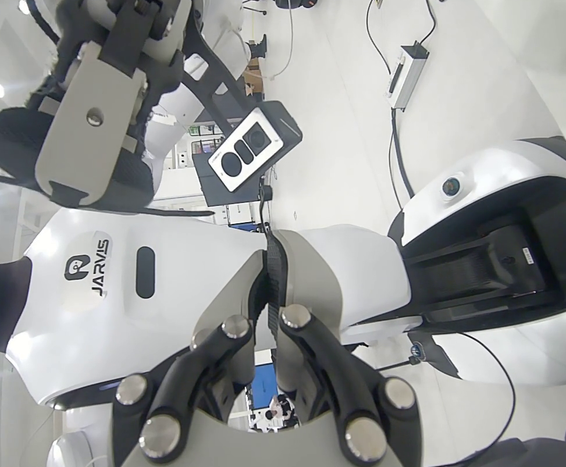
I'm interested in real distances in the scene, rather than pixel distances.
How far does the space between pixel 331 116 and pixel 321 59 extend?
0.546 m

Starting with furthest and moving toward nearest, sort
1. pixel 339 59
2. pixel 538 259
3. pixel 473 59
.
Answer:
pixel 339 59
pixel 473 59
pixel 538 259

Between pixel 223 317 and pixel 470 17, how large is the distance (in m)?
1.444

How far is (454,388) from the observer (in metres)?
1.200

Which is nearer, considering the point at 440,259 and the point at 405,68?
the point at 440,259

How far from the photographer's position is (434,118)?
4.161 feet

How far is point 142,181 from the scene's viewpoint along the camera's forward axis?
117 mm

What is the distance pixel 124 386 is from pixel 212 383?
0.078 feet

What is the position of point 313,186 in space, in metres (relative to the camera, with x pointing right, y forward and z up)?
(0.337, 2.790, 0.460)

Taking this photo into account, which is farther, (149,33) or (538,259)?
(538,259)

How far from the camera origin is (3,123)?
0.275ft

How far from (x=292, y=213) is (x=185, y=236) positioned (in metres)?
3.090

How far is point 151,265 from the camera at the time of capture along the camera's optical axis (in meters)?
0.358

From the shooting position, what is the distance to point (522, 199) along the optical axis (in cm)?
67.0

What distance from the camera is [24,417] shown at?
10.078ft

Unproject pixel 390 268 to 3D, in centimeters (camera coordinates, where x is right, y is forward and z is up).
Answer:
(20.7, 53.6, -6.6)

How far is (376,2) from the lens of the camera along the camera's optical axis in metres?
1.620

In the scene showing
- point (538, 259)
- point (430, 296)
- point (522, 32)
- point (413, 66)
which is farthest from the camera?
point (413, 66)

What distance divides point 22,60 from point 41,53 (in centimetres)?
47.1

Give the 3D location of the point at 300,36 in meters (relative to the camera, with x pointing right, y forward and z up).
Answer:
(0.197, 2.856, 1.977)

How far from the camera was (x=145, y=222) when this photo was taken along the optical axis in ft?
1.263

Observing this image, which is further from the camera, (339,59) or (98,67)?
(339,59)

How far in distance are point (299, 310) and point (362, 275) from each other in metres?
0.444
